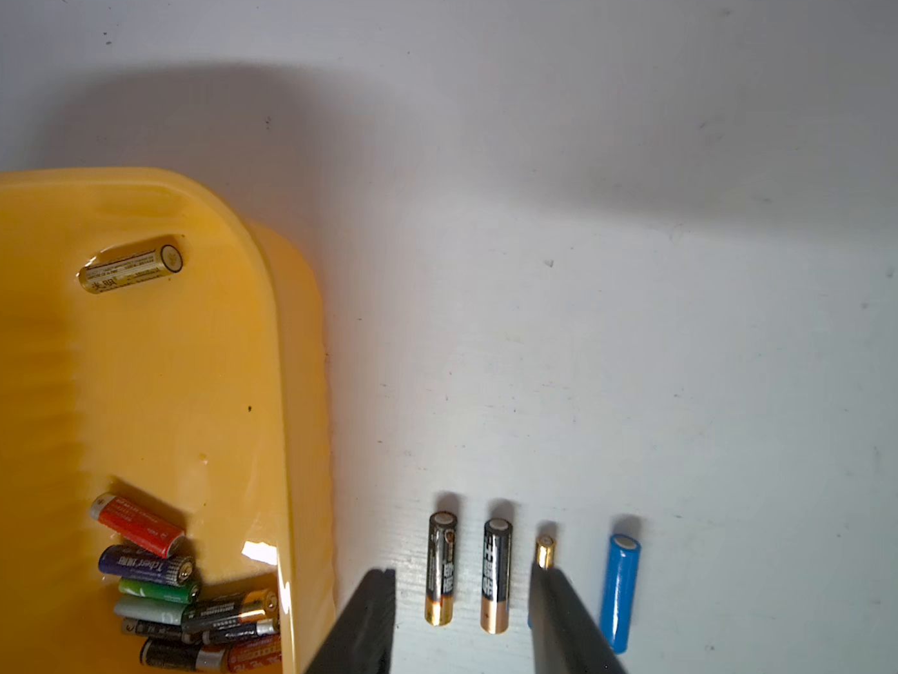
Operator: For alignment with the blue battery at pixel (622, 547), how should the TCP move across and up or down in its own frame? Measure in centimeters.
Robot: To center the blue battery at pixel (622, 547) on the tool axis, the gripper moves 7.5 centimeters to the right and 7.6 centimeters down.
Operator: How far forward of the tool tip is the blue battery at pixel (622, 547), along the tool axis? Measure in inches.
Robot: Approx. 3.0 inches.
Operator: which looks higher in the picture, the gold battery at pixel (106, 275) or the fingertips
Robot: In the picture, the gold battery at pixel (106, 275) appears higher than the fingertips.
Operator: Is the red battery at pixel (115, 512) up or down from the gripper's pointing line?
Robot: In the tool frame, the vertical direction toward the red battery at pixel (115, 512) is down.
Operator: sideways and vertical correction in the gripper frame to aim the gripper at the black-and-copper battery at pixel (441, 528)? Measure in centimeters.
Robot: Aligning the claw with the black-and-copper battery at pixel (441, 528) in the gripper's own frame takes 0.7 centimeters to the left and 7.5 centimeters down.
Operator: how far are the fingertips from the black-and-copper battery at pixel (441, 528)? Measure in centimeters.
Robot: The fingertips are 11.3 centimeters from the black-and-copper battery at pixel (441, 528).
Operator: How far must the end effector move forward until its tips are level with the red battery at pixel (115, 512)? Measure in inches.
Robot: 4.0 inches or so.
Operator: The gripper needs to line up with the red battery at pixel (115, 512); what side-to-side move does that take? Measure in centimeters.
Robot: Probably 17.7 centimeters to the left.
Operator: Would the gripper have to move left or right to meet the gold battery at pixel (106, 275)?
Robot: Left, that's it.
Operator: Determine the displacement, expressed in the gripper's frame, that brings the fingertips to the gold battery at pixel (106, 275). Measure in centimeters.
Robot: In the gripper's own frame, the offset from the fingertips to the gold battery at pixel (106, 275) is 17.2 centimeters to the left, 2.2 centimeters up and 13.9 centimeters forward.
